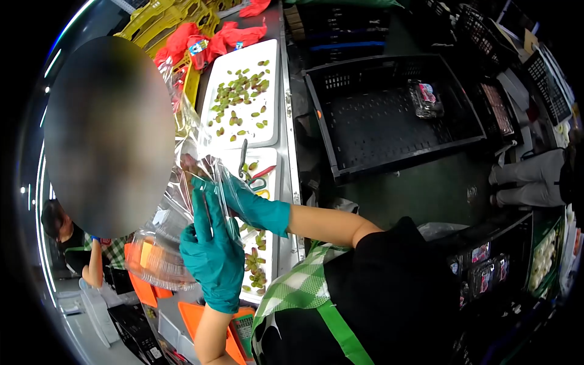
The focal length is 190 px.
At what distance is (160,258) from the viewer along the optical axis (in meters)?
0.408

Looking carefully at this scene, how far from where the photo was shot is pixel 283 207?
0.898 feet

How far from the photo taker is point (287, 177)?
0.548 m

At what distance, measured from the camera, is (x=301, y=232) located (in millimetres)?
297

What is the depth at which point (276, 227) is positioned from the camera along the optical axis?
0.275m

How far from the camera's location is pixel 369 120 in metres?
0.734

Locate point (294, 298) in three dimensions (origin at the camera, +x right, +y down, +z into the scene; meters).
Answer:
(-0.012, 0.127, 0.187)

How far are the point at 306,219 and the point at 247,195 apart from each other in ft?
0.326

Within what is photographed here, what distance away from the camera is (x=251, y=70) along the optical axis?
2.022 ft

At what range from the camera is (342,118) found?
75.9cm

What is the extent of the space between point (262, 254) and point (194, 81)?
790 millimetres

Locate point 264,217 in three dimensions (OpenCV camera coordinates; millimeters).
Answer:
(-58, 44, 268)

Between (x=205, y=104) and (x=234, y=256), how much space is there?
25.10 inches

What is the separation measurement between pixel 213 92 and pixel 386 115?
74.1 cm

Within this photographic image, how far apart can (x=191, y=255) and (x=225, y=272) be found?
4.7 cm

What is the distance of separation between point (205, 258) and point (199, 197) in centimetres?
7.6

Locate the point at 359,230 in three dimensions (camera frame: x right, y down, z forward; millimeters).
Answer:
(95, 76, 313)

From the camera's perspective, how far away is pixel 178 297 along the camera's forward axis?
2.066 feet
